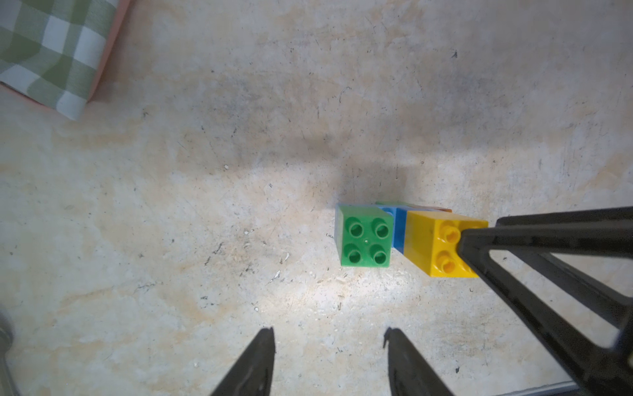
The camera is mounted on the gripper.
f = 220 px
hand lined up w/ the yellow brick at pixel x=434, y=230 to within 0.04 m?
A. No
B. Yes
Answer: A
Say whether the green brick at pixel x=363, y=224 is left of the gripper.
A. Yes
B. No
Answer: B
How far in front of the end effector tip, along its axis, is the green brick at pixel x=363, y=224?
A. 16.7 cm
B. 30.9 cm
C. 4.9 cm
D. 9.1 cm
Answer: C
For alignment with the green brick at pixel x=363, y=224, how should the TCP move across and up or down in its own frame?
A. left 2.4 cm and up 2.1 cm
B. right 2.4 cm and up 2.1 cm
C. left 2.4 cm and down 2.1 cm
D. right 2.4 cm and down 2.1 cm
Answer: B
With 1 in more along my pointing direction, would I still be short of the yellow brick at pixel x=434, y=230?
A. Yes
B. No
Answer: A
